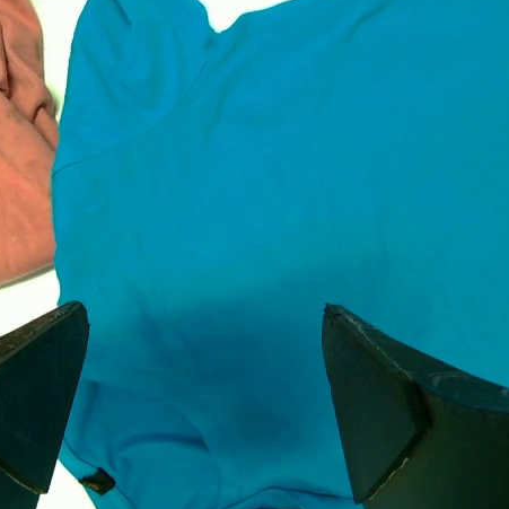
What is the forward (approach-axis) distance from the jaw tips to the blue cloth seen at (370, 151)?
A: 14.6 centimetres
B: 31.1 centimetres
A
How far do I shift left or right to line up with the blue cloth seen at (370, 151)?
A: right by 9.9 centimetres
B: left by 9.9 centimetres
A
